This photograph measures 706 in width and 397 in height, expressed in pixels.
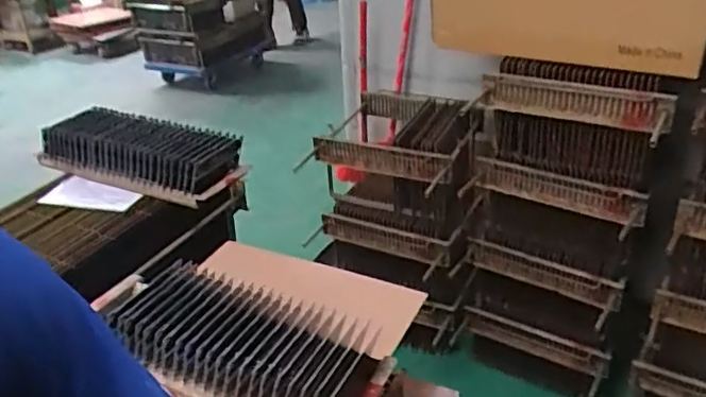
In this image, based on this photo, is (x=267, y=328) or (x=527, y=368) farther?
(x=527, y=368)

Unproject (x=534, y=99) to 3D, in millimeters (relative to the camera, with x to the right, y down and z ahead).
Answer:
(421, -231, 1440)

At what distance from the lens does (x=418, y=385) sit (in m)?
1.223

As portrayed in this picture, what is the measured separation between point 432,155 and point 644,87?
54.3cm

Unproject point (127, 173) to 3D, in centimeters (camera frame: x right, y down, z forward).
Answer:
(-49.2, -5.4, 135.1)

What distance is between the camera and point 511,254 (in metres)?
1.735

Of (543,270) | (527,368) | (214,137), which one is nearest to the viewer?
(214,137)

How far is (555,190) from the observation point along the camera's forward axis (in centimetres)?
154.6

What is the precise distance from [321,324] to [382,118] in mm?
1250

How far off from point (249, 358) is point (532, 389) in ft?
4.107

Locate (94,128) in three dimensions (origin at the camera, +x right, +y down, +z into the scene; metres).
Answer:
(-0.576, -0.155, 1.382)

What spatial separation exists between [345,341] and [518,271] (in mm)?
930

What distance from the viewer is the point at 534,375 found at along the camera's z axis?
1885 millimetres

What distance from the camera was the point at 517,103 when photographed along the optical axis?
1.479m

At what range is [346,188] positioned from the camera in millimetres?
2206

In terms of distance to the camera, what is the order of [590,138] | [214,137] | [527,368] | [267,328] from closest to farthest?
[267,328] → [214,137] → [590,138] → [527,368]

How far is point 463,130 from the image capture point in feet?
6.544

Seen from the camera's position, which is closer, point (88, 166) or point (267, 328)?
point (267, 328)

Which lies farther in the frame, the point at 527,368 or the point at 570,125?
the point at 527,368

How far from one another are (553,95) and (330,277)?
666 mm

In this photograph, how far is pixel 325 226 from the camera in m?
1.906

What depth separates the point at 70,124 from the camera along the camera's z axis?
140.3 centimetres

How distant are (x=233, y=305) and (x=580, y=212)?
948 millimetres
